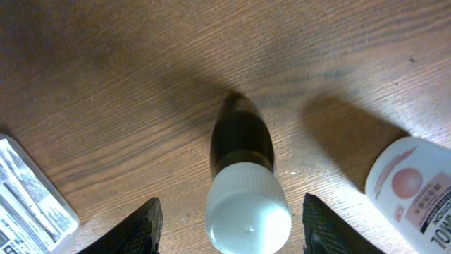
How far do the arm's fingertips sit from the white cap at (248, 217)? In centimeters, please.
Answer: 2.2 cm
